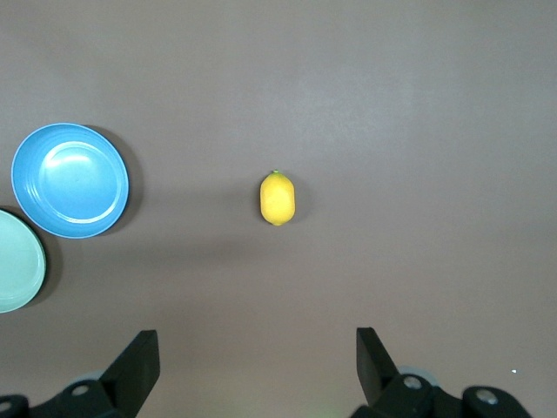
**Question:** Based on this photo, what's the distance between the surface at 326,93 and the blue plate @ 70,179? Tell me briefly.
**Answer:** Just about 0.468 meters.

**Question:** Checking: how far is the blue plate @ 70,179 from my camera right now? Tell me briefly.
**Answer:** Depth: 0.585 meters.

**Question:** Distance of the surface at 306,265 relative to the surface at 342,353? Tell me briefly.
**Answer:** About 0.195 meters.

